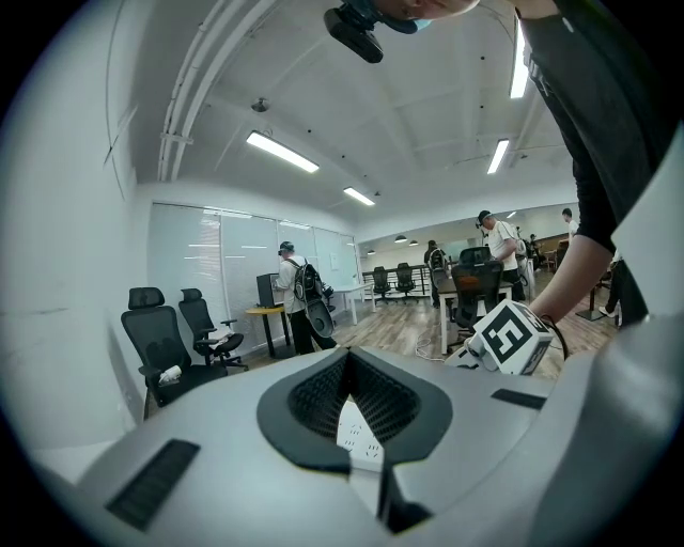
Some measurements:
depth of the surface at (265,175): 274cm
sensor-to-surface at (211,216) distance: 197cm
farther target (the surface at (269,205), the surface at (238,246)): the surface at (269,205)
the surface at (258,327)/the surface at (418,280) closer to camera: the surface at (258,327)
